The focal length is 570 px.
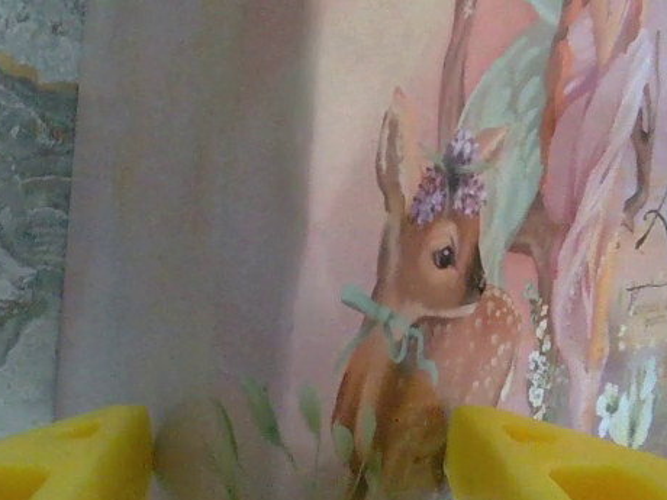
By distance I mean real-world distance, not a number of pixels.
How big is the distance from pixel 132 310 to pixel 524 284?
71mm

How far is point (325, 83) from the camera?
0.229 ft

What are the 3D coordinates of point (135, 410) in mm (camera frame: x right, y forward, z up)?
(-30, 86, -25)

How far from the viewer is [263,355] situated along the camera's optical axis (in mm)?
75

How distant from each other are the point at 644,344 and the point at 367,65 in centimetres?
11.8

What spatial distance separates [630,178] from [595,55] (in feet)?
0.109

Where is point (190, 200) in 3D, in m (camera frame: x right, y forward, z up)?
(-0.021, 0.084, 0.007)

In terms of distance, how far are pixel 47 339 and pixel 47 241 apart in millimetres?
24

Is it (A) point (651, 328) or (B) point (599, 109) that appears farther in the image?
(A) point (651, 328)

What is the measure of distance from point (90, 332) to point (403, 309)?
6.9 centimetres

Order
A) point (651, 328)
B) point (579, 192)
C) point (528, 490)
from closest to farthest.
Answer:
1. point (528, 490)
2. point (579, 192)
3. point (651, 328)

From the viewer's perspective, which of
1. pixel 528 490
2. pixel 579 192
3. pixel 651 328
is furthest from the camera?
pixel 651 328

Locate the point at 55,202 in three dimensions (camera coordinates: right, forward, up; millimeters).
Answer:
(-64, 126, 11)

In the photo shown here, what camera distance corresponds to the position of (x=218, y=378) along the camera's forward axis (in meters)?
0.080

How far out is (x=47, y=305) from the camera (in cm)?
12.9

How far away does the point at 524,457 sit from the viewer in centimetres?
7.5

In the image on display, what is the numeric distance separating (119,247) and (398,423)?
0.059 metres

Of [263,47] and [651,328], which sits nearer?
[263,47]

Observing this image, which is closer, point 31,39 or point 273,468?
point 273,468

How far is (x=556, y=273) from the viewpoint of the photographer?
0.373 feet

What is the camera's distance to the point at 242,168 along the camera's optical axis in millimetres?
75

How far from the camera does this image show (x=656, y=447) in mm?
170

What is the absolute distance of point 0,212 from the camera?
11.9cm
